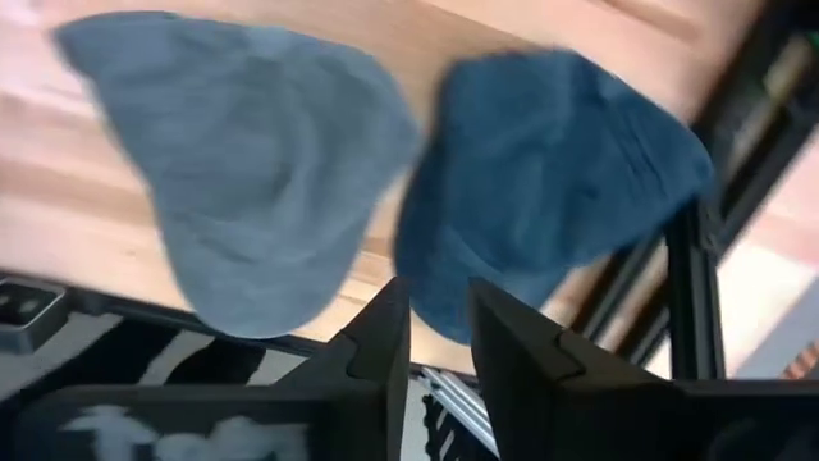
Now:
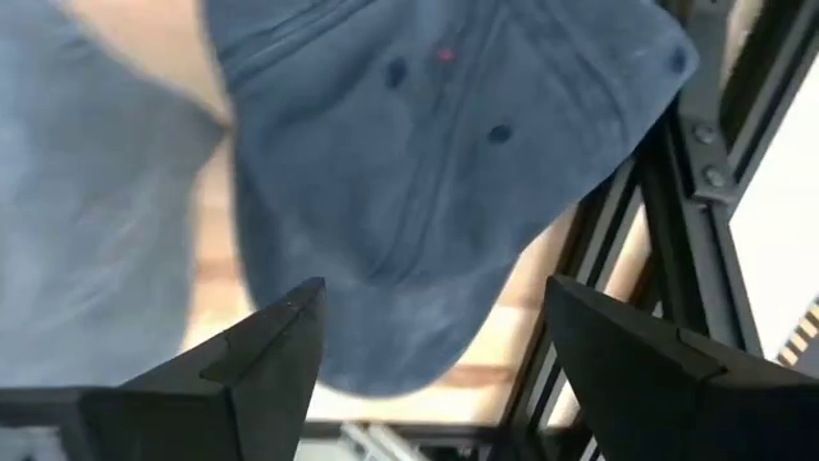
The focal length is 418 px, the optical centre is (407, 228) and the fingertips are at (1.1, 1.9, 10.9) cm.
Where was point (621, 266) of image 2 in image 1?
[642, 289]
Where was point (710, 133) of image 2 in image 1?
[714, 212]
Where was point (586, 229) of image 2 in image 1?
[616, 269]
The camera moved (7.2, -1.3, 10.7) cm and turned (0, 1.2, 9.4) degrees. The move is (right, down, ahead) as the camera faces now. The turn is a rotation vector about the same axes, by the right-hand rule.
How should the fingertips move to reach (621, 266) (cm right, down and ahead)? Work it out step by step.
In image 1: (642, 289)
Lens distortion: small, but the parallax is too slight for a reliable depth
Estimated depth ~ 22.5 cm
Right of the camera = (x - centre x) * depth / focal length = (621 - 407) * 22.5 / 418 = 11.5 cm
Down from the camera = (y - centre y) * depth / focal length = (266 - 228) * 22.5 / 418 = 2.0 cm
From the fingertips = (right, down, depth) - fingertips = (11.5, 2.0, 22.5) - (1.1, 1.9, 10.9) = (10.4, 0.1, 11.6) cm
Between the fingers? no
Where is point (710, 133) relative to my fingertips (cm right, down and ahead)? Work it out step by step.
In image 1: (714, 212)
Lens distortion: too large to triangulate
Estimated depth ~ 17.3 cm
Right of the camera ~ 12.7 cm
Down from the camera ~ -4.0 cm
From the fingertips = (right, down, depth) - fingertips = (12.7, -4.0, 17.3) - (1.1, 1.9, 10.9) = (11.6, -5.9, 6.4) cm
Between the fingers? no
